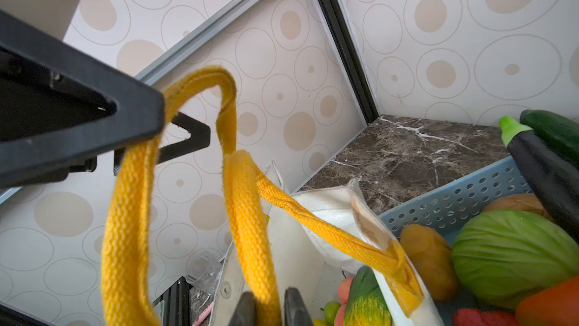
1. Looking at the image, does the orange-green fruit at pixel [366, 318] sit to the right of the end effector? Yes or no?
yes
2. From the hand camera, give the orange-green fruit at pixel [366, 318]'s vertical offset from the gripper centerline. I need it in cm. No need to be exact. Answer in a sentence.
Jog 15 centimetres down.
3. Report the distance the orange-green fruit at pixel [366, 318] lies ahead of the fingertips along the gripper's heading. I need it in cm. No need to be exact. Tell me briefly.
Something like 8 centimetres.
